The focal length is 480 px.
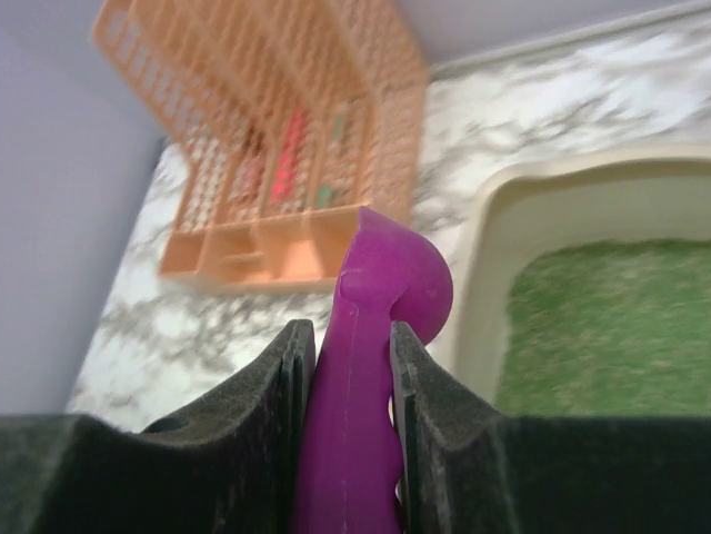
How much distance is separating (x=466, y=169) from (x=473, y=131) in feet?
0.171

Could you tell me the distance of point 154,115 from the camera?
2.175ft

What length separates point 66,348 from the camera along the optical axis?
33.93 inches

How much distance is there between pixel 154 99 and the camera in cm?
66.2

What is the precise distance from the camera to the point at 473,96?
59.6 centimetres

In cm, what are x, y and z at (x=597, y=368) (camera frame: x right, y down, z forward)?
(20.5, 8.6, 39.9)

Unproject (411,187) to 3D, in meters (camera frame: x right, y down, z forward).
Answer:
(0.069, -0.097, 0.586)

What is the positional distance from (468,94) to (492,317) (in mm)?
306

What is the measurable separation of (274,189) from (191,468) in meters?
0.685

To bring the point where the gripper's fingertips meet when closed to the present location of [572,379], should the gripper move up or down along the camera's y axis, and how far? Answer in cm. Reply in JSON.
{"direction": "down", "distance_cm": 7.7}

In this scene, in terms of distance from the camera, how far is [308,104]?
0.563 m

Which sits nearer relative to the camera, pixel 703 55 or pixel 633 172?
pixel 633 172

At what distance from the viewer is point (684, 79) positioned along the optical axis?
46.1 centimetres

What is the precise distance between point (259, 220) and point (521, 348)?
331 millimetres

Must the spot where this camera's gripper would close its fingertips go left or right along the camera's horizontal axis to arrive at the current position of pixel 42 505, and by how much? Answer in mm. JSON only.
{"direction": "left", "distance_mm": 20}

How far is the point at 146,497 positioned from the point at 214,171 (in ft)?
2.449

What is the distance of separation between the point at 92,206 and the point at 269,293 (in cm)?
48.3

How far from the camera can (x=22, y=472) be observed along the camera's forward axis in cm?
3.3

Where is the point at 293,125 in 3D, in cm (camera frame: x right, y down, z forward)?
(-8.9, -20.8, 71.1)

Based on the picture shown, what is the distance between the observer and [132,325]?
79.6cm

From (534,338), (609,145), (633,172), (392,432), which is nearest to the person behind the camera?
(392,432)

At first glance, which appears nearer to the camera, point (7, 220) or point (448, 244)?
point (448, 244)

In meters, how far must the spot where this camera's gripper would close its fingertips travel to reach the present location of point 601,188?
0.326

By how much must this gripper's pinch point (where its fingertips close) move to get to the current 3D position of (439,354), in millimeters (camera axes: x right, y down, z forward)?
(59, 41, 184)

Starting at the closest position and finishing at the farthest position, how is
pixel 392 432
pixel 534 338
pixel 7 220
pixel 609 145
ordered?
pixel 392 432, pixel 534 338, pixel 609 145, pixel 7 220

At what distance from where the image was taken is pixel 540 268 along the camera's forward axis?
1.511ft

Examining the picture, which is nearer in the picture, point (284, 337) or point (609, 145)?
point (284, 337)
